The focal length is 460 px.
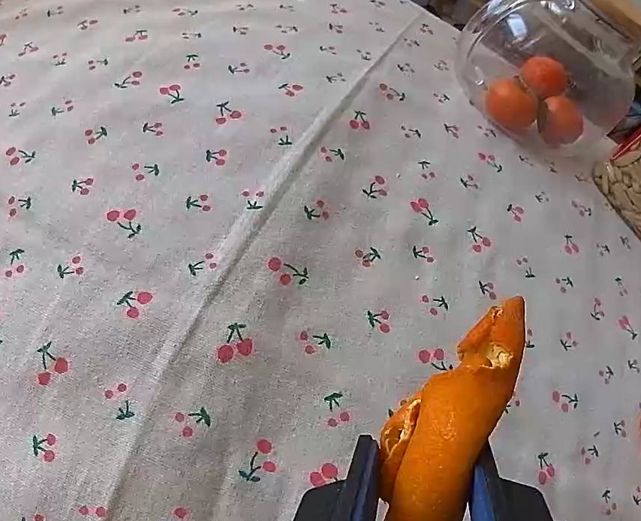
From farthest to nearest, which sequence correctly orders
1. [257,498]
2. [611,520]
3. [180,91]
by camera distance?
[180,91] > [611,520] > [257,498]

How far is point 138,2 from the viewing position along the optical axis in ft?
0.92

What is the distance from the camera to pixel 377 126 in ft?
0.89

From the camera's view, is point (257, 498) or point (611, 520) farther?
point (611, 520)

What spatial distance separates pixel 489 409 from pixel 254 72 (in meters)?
0.24

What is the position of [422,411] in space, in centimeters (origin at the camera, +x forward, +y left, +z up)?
(10.1, -2.3, -3.5)

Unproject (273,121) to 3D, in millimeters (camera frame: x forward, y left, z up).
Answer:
(247, 28, 76)

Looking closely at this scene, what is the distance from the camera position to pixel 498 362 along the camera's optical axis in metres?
0.10

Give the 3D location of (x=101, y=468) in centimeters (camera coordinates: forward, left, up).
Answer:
(14.4, 8.4, -7.0)

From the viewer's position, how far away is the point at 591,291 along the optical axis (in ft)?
0.85

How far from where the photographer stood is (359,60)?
0.30 meters

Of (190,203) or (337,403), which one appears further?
(190,203)

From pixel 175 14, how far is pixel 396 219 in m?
0.21

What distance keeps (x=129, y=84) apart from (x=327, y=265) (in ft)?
0.52

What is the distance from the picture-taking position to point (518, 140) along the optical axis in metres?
0.31

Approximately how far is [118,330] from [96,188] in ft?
0.24

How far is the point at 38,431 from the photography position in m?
0.14

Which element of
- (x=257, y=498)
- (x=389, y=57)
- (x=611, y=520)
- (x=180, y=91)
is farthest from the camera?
(x=389, y=57)

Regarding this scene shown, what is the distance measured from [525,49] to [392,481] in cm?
28.6

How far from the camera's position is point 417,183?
25.8 cm

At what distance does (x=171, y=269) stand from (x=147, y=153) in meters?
0.07

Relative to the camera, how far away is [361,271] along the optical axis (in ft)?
0.72

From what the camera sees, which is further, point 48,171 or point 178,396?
point 48,171
